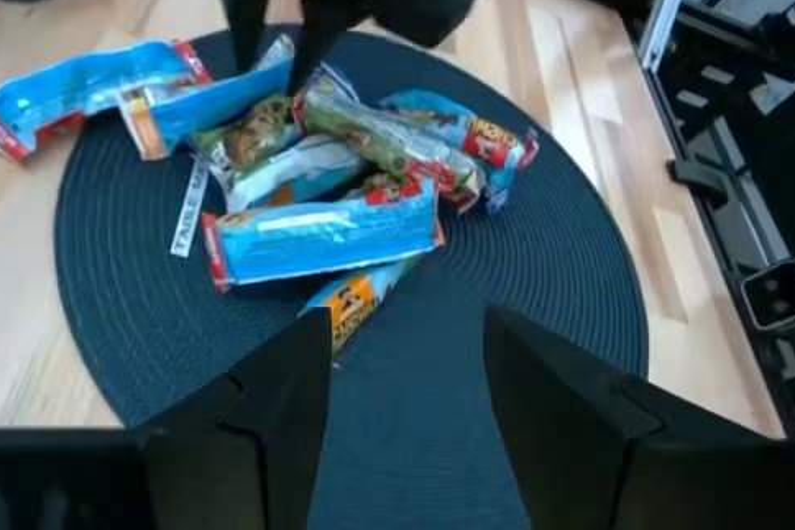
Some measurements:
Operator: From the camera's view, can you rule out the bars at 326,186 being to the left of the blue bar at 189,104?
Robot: Yes
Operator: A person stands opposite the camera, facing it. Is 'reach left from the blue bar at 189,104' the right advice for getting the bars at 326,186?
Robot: Yes
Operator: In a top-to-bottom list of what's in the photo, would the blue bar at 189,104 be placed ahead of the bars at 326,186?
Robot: Yes
